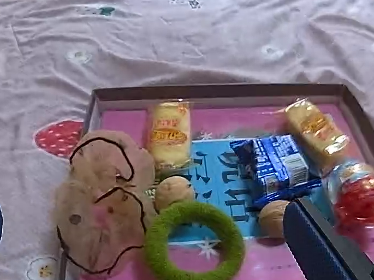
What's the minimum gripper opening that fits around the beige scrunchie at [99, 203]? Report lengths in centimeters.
Around 7.3 cm, I'd say.
